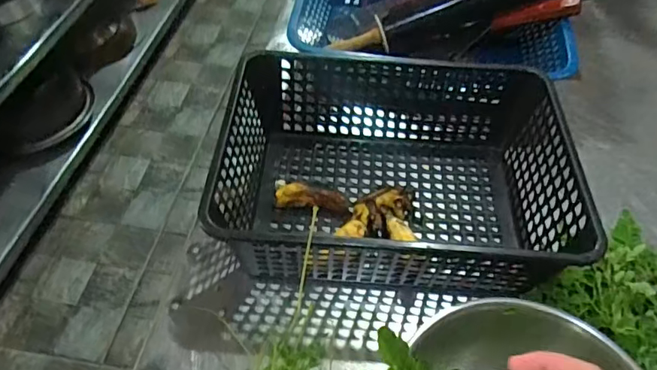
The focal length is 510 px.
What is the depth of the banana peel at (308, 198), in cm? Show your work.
Endpoints: (274, 193), (350, 201)
Real span ≈ 8.7 cm
Span in pixels = sqrt((350 - 274)^2 + (201 - 193)^2) = 76 px
Distance from the camera = focal length * real span / span in pixels = 510 * 8.7 / 76 = 58.4 cm
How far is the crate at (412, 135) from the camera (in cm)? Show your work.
Endpoints: (198, 206), (604, 232)
Real span ≈ 46.0 cm
Span in pixels = sqrt((604 - 198)^2 + (232 - 206)^2) = 407 px
Distance from the camera = focal length * real span / span in pixels = 510 * 46.0 / 407 = 57.6 cm
